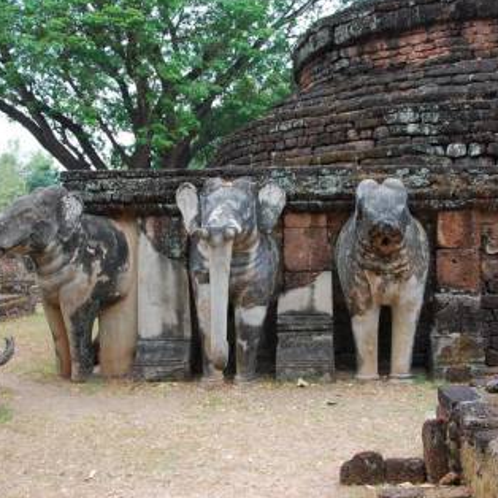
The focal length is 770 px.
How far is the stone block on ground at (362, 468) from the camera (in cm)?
470.7
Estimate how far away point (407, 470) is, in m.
4.781
